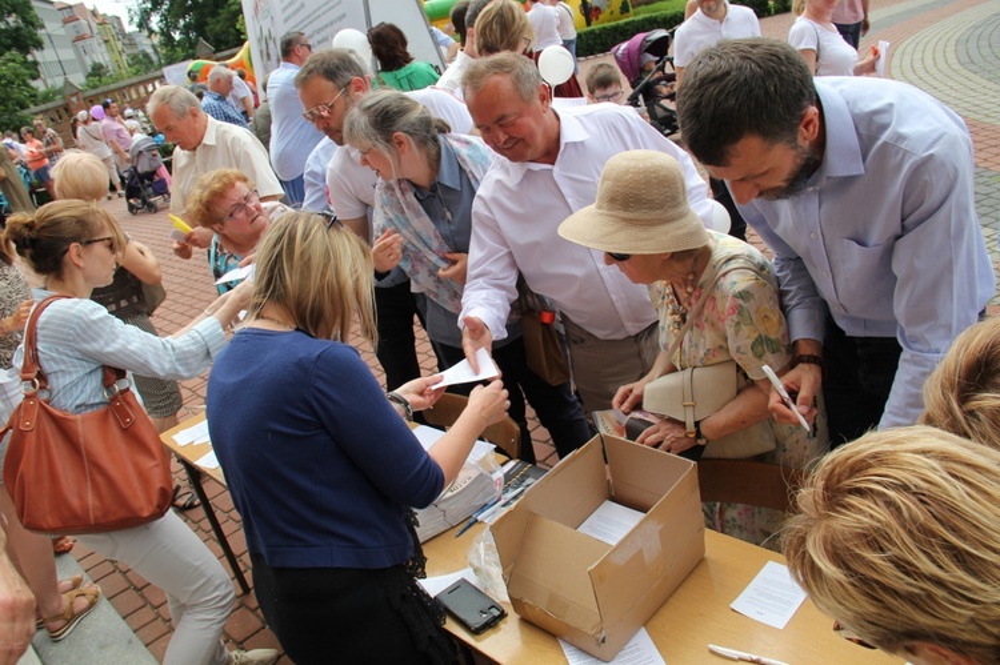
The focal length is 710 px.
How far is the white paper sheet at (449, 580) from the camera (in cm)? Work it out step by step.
Opposite edges: (422, 587), (476, 576)
Actual span across the line of sight: about 17.1 cm
Apparent span = sqrt((476 - 422)^2 + (587 - 576)^2) = 55 px
Distance = focal length * actual span / apparent span = 710 * 17.1 / 55 = 220.7 cm
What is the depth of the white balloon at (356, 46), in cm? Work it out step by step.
Opposite edges: (332, 38), (374, 66)
Actual span across the line of sight: about 36.4 cm
Apparent span = sqrt((374 - 332)^2 + (66 - 38)^2) = 50 px
Distance = focal length * actual span / apparent span = 710 * 36.4 / 50 = 516.9 cm
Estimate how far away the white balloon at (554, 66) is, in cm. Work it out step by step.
Opposite edges: (553, 45), (553, 87)
Actual span across the line of sight: about 34.0 cm
Apparent span = 87 - 45 = 42 px
Distance = focal length * actual span / apparent span = 710 * 34.0 / 42 = 574.8 cm
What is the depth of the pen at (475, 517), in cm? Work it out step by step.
Opposite edges: (458, 531), (499, 502)
Actual span across the line of sight: about 17.2 cm
Apparent span = sqrt((499 - 458)^2 + (531 - 502)^2) = 50 px
Distance = focal length * actual span / apparent span = 710 * 17.2 / 50 = 244.2 cm
